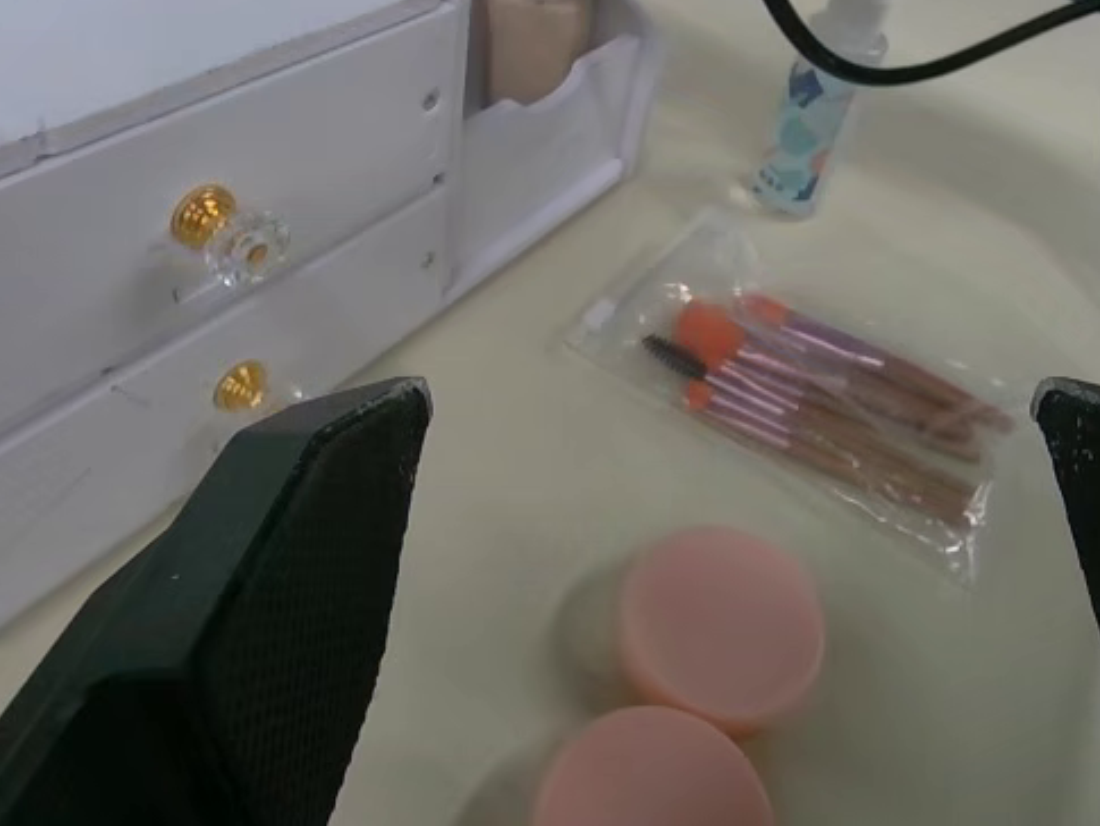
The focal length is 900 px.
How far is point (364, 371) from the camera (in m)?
0.279
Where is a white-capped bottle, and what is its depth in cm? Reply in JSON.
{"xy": [817, 100], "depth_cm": 34.2}
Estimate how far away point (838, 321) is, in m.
0.340
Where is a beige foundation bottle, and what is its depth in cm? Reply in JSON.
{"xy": [540, 5], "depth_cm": 29.1}
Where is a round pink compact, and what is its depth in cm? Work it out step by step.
Location: (722, 622)
Endpoints: (625, 587), (820, 667)
Span in pixels = √((820 − 625)² + (667 − 587)²) = 211 px
Real span ≈ 5.4 cm
Distance from the camera = focal length × real span ÷ span in pixels = 900 × 5.4 ÷ 211 = 23.0 cm
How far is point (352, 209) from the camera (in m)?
0.225
